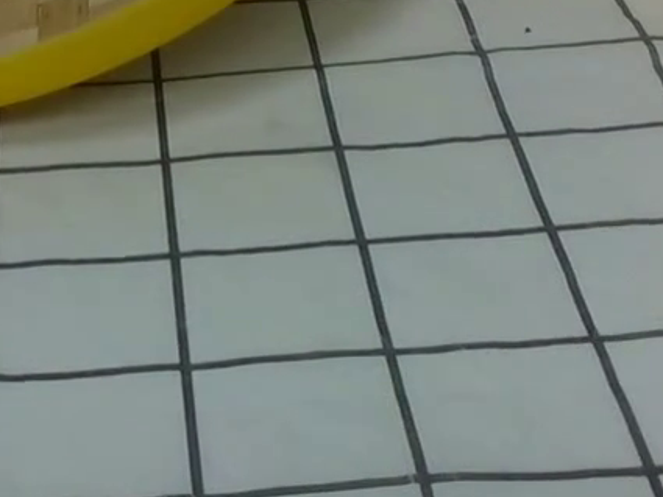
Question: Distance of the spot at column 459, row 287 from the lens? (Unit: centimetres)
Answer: It's roughly 33.4 cm from the lens.

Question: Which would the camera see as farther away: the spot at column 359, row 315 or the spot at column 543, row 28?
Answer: Farther: the spot at column 543, row 28

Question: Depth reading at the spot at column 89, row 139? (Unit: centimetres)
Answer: I'd say 37.1 cm.

